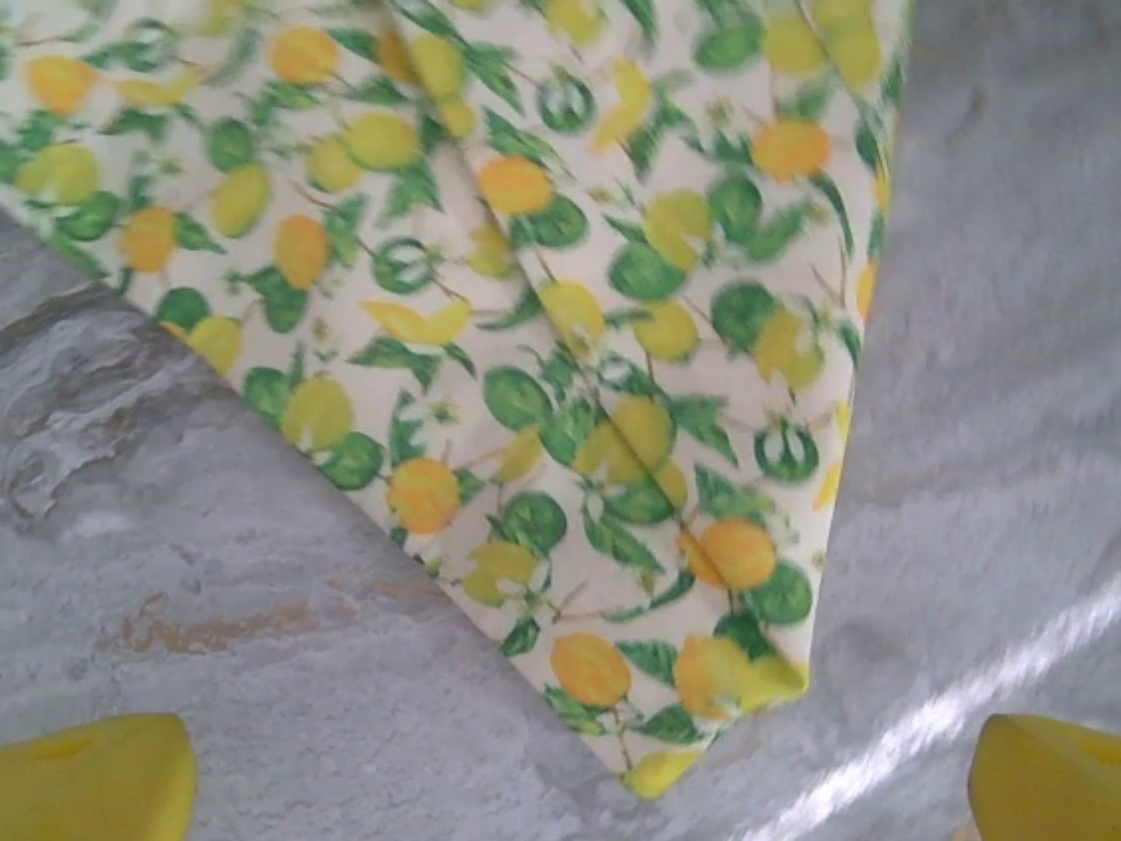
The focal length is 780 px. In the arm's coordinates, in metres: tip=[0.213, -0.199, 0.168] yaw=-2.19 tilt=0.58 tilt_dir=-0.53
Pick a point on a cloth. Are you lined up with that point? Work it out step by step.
Cloth: at (525, 251)
Going straight down, the gripper lands at: (607, 649)
Offset right in the picture ≈ -0.024 m
Offset up in the picture ≈ 0.120 m
Picture right, in the arm's axes = (cos(yaw), sin(yaw)) = (cos(-2.19), sin(-2.19)) = (-0.580, -0.814)
Picture up, in the arm's axes = (-sin(yaw), cos(yaw)) = (0.814, -0.580)
Move = offset right × picture right + offset up × picture up = -0.024 × (-0.580, -0.814) + 0.120 × (0.814, -0.580) = (0.112, -0.050) m
New position = tip + move = (0.213, -0.199) + (0.112, -0.050) = (0.325, -0.249) m
Length of the move = √(0.112² + (-0.050)²) = 0.123 m
Lined up (within 0.02 m)? 0.123 ≥ 0.02, so no
